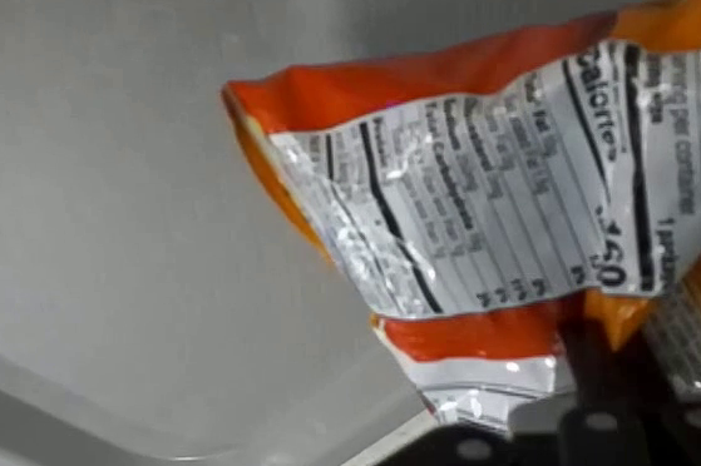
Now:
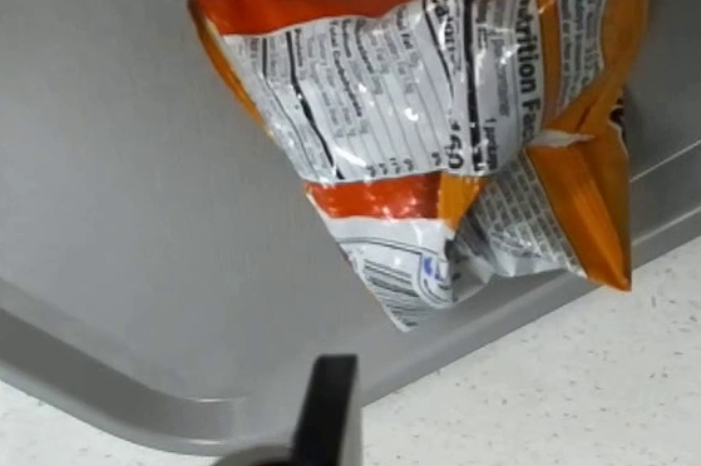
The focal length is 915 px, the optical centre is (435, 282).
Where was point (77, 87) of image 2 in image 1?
[0, 89]
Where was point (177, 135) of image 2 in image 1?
[120, 140]
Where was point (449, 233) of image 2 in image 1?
moved
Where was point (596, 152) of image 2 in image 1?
moved
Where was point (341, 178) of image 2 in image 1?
moved
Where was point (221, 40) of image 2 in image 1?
moved
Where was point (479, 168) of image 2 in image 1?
moved
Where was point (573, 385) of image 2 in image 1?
hidden
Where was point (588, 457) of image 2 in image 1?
out of view
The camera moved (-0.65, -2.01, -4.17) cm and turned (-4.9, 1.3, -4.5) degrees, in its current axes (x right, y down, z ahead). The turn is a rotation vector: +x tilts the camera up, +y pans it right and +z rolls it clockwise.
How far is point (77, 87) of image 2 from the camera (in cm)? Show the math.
In image 1: (0, 89)
Lens distortion: small
With the camera's turn undone = (0, 89) rotated by (4.9, -1.3, 4.5) degrees = (-16, -33)
Parallax in y = -33 - 87 = -120 px
Pixels from centre = -33 - 282 = -315 px
Depth = (focal length * move down - pixels from centre * move ahead) / parallax = (915 * (-2.01) - (-315) * (-4.17)) / (-120) = (-1839.15 - 1313.55) / (-120) = -3152.7 / (-120) = 26.3 cm
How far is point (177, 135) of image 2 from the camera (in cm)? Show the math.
In image 1: (120, 140)
Lens distortion: small
With the camera's turn undone = (120, 140) rotated by (4.9, -1.3, 4.5) degrees = (106, 31)
Parallax in y = 31 - 135 = -104 px
Pixels from centre = 31 - 282 = -251 px
Depth = (focal length * move down - pixels from centre * move ahead) / parallax = (915 * (-2.01) - (-251) * (-4.17)) / (-104) = (-1839.15 - 1046.67) / (-104) = -2885.82 / (-104) = 27.7 cm
